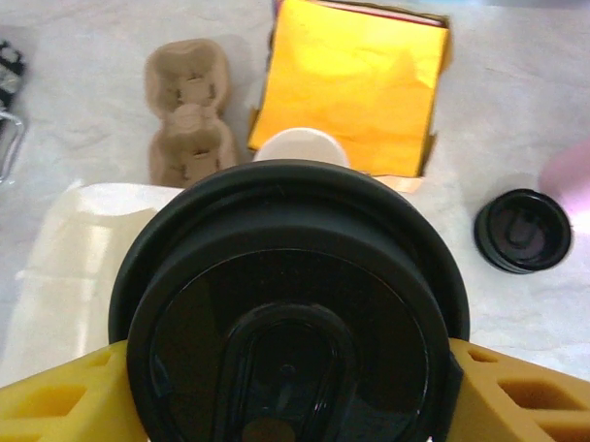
Need depth of the lidded cream-and-green paper cup at [289, 326] from the camera. About 77 mm.
How far into the scene is the spot at pixel [470, 141], counting from the camera? About 477 mm.
Check whether the distance from the camera to the spot at pixel [464, 437] is below 130 mm. Yes.
Quick one: depth of the spot at pixel [284, 377]? About 80 mm.
Distance between the spot at pixel [176, 330] and the lidded cream-and-green paper cup at [289, 326] please About 23 mm.
Straight-line distance, the spot at pixel [464, 437] to the spot at pixel [284, 377]? About 37 mm.
For the log: distance between the spot at pixel [275, 40] and the spot at pixel [491, 16]? About 291 mm.
Camera-to-spot at pixel [275, 40] range? About 467 mm.
